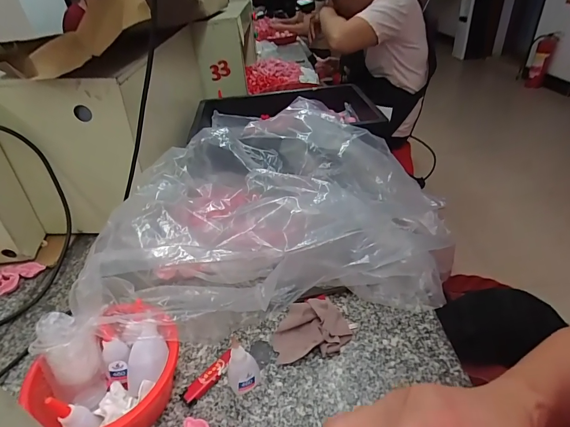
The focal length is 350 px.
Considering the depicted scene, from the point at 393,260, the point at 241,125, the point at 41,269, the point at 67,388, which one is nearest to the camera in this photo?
the point at 67,388

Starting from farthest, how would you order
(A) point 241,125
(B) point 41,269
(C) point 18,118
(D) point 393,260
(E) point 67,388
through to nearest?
(A) point 241,125 → (B) point 41,269 → (C) point 18,118 → (D) point 393,260 → (E) point 67,388

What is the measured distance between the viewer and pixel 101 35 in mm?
441

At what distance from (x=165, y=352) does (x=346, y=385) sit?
0.672 feet

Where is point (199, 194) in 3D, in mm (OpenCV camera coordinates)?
(-126, -28, 513)

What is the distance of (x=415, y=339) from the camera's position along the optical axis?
0.43m

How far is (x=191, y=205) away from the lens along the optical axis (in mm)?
434

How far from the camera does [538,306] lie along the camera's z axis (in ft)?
2.01

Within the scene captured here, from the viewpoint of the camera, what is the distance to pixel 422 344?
42.8 cm

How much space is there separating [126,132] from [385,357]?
490 millimetres

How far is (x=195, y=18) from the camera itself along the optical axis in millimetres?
903

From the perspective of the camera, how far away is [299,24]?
2121 mm

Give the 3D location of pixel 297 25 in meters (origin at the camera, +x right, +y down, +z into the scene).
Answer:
(0.075, -1.143, 2.126)

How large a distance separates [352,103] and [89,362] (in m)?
0.93

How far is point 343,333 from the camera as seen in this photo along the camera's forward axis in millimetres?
437

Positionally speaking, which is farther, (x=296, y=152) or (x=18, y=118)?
(x=296, y=152)

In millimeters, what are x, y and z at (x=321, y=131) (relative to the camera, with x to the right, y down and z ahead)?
(66, -150, 640)

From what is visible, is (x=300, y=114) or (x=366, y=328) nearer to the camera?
(x=366, y=328)

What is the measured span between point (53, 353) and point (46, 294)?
0.25 meters

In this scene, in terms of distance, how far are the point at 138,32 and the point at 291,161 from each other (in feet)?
1.17

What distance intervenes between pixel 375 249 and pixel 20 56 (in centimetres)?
55.9

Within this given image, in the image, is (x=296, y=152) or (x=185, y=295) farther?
(x=296, y=152)

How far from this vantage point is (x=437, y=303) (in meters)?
0.47
